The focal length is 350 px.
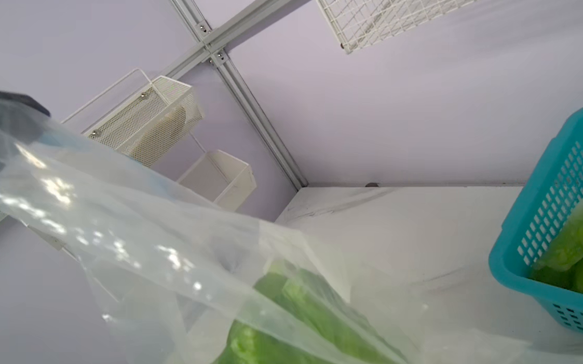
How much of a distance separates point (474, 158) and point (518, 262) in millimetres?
273

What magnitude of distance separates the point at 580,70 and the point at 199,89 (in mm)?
688

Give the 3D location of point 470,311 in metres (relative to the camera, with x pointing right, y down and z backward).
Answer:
(0.224, 0.152, -0.419)

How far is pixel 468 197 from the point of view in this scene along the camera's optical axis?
568mm

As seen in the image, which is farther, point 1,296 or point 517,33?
point 1,296

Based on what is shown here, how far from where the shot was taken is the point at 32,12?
635 mm

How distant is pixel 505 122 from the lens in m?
0.506

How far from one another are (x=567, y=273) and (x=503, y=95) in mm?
258

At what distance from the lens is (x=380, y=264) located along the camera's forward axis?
0.565 metres

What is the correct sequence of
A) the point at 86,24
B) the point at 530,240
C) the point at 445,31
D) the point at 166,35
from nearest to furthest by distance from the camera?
the point at 530,240
the point at 445,31
the point at 86,24
the point at 166,35

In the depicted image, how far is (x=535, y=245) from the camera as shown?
35.5 centimetres

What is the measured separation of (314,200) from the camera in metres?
0.854

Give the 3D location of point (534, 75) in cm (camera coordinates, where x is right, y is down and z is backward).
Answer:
(31.2, -12.5, -44.6)

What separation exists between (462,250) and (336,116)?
0.354 m

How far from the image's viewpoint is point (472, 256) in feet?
1.561

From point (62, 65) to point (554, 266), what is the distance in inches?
31.16

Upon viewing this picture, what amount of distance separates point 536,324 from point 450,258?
0.465 ft

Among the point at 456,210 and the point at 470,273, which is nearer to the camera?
the point at 470,273

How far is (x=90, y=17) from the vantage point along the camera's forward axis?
0.687m

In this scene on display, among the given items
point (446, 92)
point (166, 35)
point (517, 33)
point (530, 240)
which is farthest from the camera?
point (166, 35)

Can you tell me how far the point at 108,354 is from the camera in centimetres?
68.9

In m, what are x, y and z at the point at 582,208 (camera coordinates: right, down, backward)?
(0.310, 0.027, -0.358)

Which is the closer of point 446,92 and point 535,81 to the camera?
point 535,81
